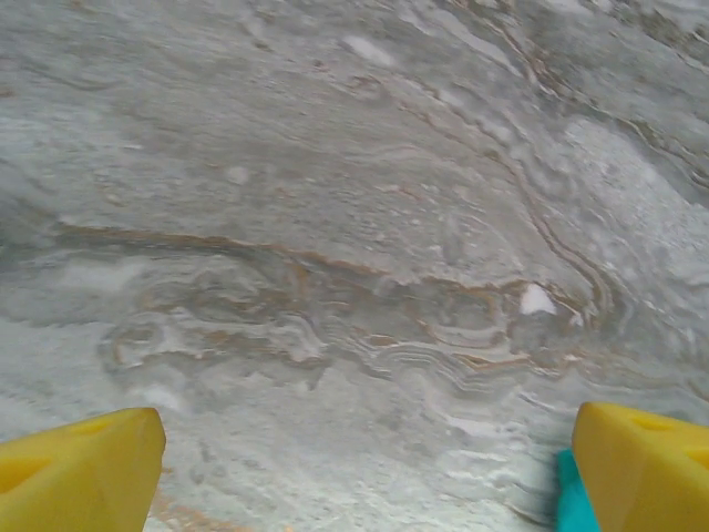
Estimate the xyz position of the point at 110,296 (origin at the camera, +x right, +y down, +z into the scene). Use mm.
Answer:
(-117, 14, 203)

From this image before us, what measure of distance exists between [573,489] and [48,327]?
0.870ft

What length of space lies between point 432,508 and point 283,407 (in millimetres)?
88

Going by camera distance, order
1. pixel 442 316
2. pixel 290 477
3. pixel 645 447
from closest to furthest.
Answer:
pixel 645 447, pixel 290 477, pixel 442 316

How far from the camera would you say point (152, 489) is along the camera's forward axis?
0.090 metres

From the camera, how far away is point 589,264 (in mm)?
259

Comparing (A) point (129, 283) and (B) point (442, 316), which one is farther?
(B) point (442, 316)

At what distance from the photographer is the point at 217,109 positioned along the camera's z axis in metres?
0.235

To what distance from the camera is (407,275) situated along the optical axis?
23.4 centimetres

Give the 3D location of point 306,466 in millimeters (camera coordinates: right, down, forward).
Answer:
(-25, 93, 203)

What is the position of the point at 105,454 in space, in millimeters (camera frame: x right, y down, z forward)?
(-44, 33, 75)

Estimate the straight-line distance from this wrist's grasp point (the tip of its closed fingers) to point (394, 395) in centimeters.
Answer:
13.0

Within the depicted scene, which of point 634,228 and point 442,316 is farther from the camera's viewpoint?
point 634,228

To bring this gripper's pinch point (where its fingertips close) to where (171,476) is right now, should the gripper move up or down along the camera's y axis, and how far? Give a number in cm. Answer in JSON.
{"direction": "down", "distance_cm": 5.8}

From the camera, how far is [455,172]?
0.838ft

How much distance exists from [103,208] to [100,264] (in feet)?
0.092

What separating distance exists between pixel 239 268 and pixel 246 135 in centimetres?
7.4

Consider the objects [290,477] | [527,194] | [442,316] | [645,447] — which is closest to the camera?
[645,447]

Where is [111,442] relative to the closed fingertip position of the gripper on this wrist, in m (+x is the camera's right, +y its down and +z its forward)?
(-0.046, -0.004, -0.016)

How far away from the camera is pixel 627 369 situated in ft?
0.813

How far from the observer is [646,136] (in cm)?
29.2

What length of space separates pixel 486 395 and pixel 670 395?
116 millimetres

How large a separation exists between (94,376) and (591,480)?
7.78 inches

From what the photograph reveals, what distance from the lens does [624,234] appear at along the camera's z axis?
0.269m

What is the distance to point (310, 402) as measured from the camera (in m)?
0.210

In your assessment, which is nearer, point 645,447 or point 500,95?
point 645,447

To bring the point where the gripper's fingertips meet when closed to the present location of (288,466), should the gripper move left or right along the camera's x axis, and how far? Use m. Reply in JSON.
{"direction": "left", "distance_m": 0.034}
